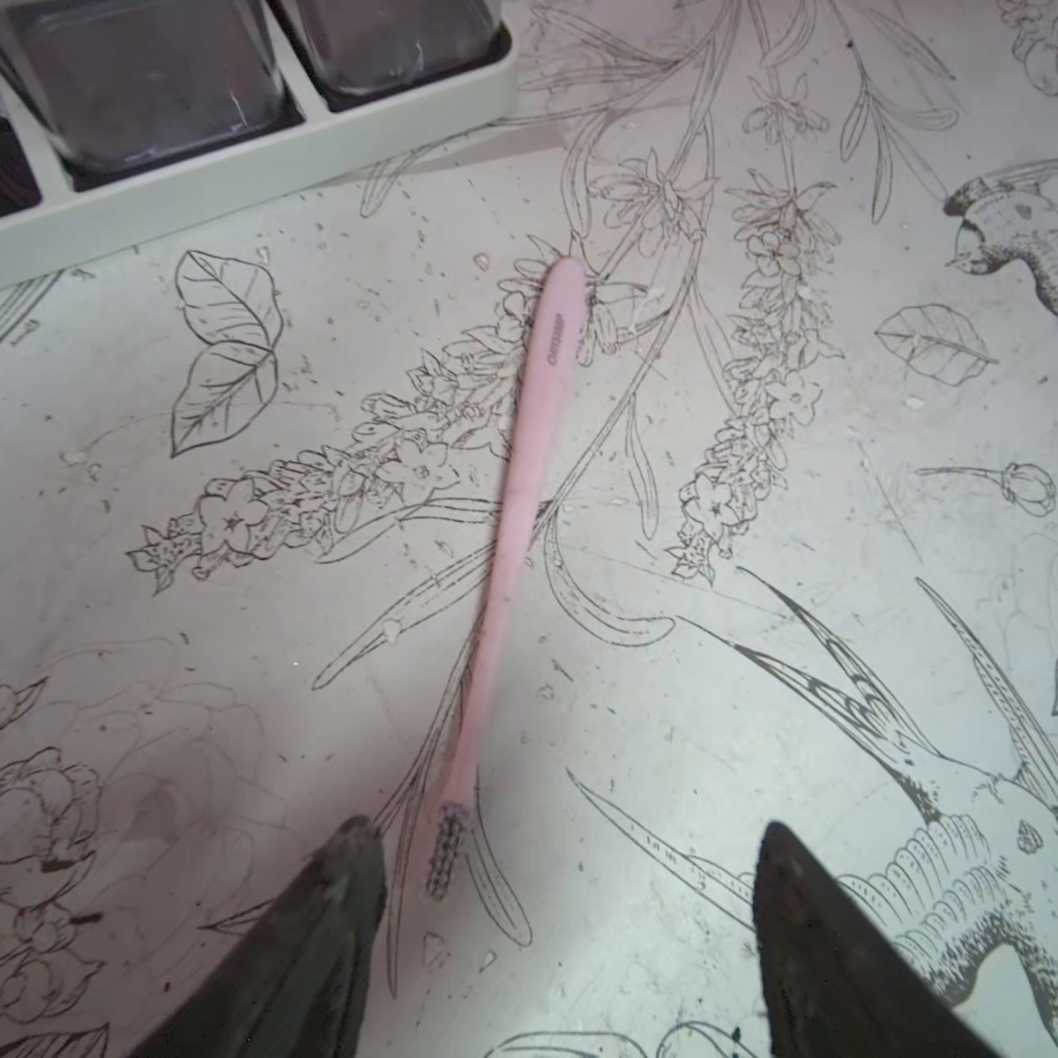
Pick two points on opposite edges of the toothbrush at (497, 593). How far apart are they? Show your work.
True size ≈ 18.5 cm
Opposite edges: (430, 896), (573, 259)
Size in pixels = √((573 − 430)² + (896 − 259)²) = 653 px
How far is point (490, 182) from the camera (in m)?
0.216
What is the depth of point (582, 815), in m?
0.162
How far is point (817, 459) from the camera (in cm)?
20.5
